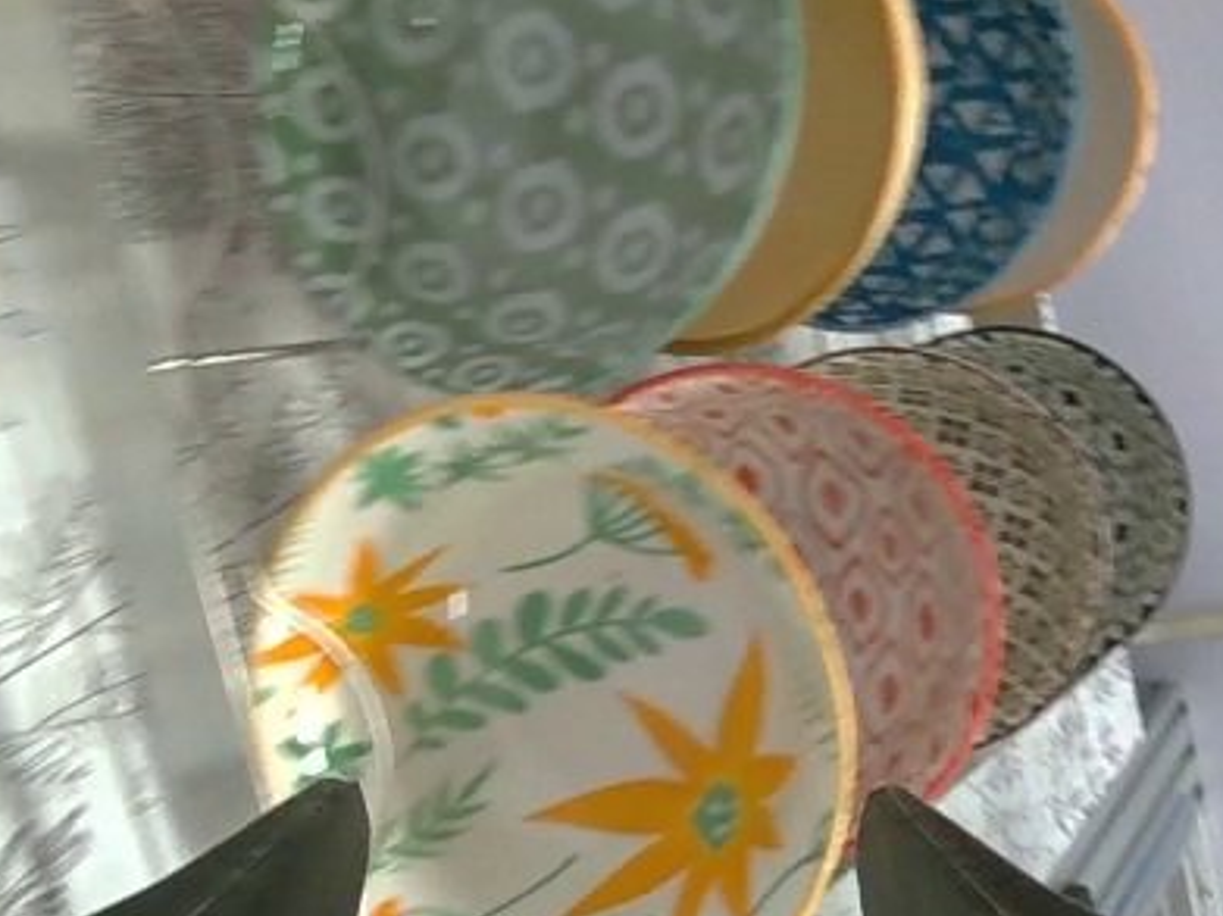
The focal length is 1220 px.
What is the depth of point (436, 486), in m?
0.225
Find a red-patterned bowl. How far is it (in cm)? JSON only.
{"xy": [883, 523], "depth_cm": 27.4}
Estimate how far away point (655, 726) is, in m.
0.226
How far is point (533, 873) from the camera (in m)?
0.236
